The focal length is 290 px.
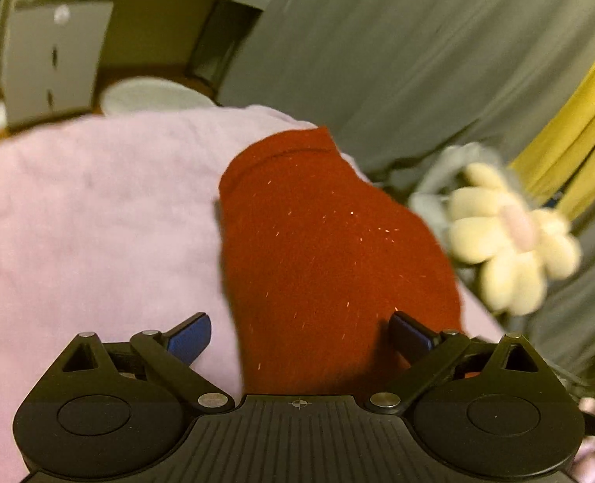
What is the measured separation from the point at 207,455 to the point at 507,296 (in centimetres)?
87.5

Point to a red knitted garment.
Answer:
[321,257]

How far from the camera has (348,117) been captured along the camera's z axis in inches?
43.04

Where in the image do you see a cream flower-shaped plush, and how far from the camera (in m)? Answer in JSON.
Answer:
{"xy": [508, 237], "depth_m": 0.674}

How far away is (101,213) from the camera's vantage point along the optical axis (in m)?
0.193

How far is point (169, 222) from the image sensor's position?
0.224 meters

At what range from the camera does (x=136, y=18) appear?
0.952 meters

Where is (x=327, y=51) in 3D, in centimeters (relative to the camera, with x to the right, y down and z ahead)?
(12.3, -79.6, 102.6)

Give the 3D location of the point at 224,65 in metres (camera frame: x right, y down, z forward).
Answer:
(-0.409, -0.982, 1.369)

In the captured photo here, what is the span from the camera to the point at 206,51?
1372 mm

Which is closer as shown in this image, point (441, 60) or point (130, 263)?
point (130, 263)

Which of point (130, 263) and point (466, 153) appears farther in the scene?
point (466, 153)

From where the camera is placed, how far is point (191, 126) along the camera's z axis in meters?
0.336

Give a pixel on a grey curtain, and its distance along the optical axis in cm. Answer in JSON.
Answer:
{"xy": [395, 66], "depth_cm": 90.7}

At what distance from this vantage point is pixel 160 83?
4.208 feet

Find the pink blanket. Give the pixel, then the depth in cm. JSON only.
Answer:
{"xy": [94, 229], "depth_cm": 18.1}

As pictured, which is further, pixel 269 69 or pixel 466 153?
pixel 269 69

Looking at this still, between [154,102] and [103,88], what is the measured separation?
0.311m

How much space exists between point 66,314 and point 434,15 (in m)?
1.240

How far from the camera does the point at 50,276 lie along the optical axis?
14.2cm

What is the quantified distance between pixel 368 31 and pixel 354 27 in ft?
0.215
